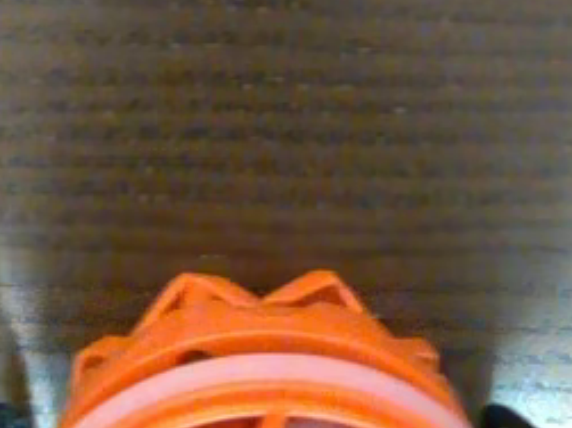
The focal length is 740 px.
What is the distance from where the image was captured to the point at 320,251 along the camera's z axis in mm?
92

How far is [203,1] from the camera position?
3.09 inches

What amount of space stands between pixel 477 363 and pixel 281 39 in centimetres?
5.1

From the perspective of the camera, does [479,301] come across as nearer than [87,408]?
No

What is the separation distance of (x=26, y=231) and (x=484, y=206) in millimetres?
56

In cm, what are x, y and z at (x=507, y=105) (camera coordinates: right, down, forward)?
(2.5, -1.3, 8.7)

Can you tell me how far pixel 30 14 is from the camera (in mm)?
78

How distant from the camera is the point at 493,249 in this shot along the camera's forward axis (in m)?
0.09

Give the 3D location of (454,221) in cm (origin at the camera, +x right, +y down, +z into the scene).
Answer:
(2.0, 0.1, 9.2)

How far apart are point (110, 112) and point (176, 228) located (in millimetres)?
16

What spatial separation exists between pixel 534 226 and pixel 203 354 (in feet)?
0.14

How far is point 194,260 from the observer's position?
91 millimetres

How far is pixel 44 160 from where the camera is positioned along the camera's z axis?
85 millimetres

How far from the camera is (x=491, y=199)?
3.61 inches

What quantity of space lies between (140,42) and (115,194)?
1.9 cm

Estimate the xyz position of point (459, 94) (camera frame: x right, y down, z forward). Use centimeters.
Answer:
(2.0, -1.4, 8.6)

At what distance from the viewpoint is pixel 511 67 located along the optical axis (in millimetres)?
85

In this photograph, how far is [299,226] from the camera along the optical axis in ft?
0.30

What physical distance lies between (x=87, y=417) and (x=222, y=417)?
0.01m
